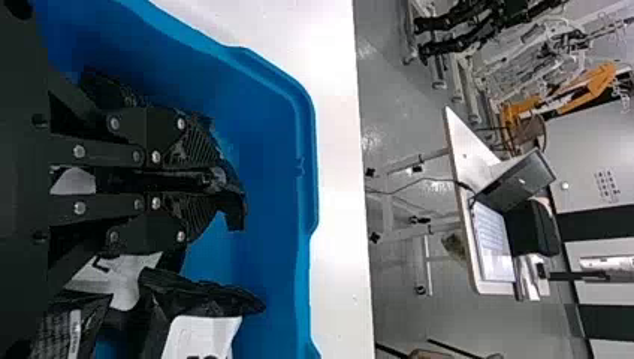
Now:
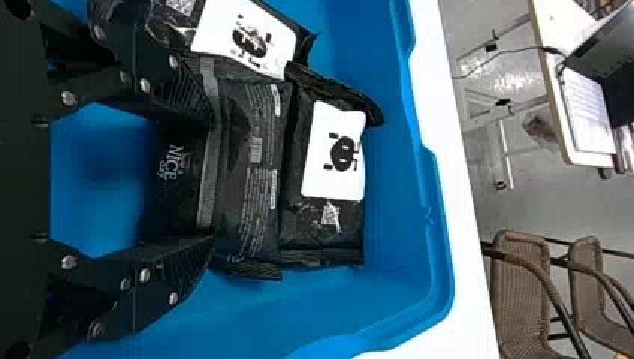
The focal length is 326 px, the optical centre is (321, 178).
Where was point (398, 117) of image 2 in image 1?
[285, 302]
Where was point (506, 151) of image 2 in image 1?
[427, 257]
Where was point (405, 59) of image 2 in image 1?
[303, 237]
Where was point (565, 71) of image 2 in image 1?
[475, 205]
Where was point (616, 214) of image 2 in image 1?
[520, 324]
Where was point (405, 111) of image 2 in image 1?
[293, 298]
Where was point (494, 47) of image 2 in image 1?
[419, 169]
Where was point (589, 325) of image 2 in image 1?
out of view
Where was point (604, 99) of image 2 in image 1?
[506, 230]
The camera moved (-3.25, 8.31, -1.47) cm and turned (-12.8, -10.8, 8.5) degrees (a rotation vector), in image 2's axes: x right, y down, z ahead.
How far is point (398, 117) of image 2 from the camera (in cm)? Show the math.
In image 1: (285, 302)
Lens distortion: small
Corrected for the turn = (285, 302) rotated by (12.8, 10.8, -8.5) degrees = (359, 223)
Disparity in y = 223 − 117 = 106 px
Pixels from centre = 223 − 178 = 45 px
Depth = (focal length × move down − pixels from centre × move ahead) ÷ disparity = (326 × 8.31 − 45 × (-1.47)) ÷ 106 = (2709.06 − (-66.15)) ÷ 106 = 2775.21 ÷ 106 = 26.2 cm
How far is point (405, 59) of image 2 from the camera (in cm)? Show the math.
In image 1: (303, 237)
Lens distortion: small
Corrected for the turn = (303, 237) rotated by (12.8, 10.8, -8.5) degrees = (368, 161)
Disparity in y = 161 − 59 = 102 px
Pixels from centre = 161 − 178 = -17 px
Depth = (focal length × move down − pixels from centre × move ahead) ÷ disparity = (326 × 8.31 − (-17) × (-1.47)) ÷ 102 = (2709.06 − 24.99) ÷ 102 = 2684.07 ÷ 102 = 26.3 cm
